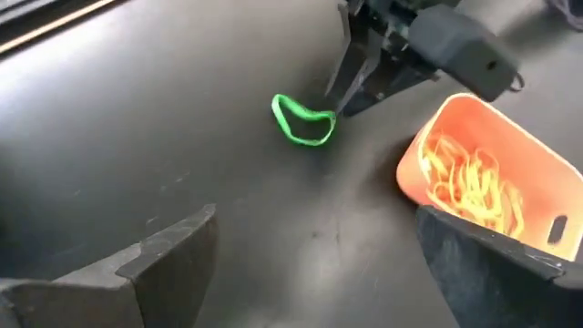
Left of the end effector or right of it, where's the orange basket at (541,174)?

Right

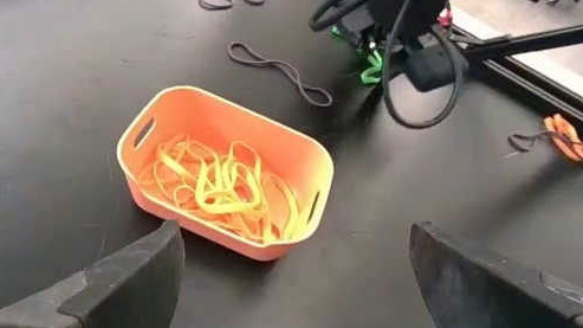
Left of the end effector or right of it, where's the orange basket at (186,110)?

Left

